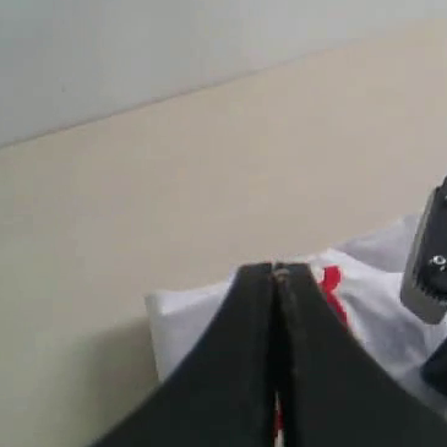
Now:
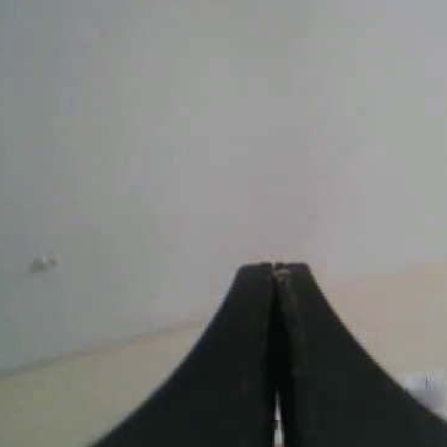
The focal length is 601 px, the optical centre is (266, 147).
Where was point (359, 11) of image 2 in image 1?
out of view
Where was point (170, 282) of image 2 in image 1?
[105, 60]
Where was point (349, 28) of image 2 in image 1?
out of view
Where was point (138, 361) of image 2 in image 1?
[81, 150]
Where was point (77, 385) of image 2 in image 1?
[12, 178]
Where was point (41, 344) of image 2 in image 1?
out of view
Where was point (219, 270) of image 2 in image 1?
[163, 44]
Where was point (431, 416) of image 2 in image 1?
on the gripper
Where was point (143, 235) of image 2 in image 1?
[59, 2]
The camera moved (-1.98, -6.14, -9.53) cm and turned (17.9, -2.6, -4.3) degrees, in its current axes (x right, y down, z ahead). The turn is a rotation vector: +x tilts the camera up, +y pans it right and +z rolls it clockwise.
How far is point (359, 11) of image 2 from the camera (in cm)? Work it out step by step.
Match in image 1: out of view, so can't triangulate
Estimated depth ~ 60.4 cm
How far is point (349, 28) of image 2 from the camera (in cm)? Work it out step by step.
Match in image 1: out of view, so can't triangulate
Estimated depth ~ 60.9 cm
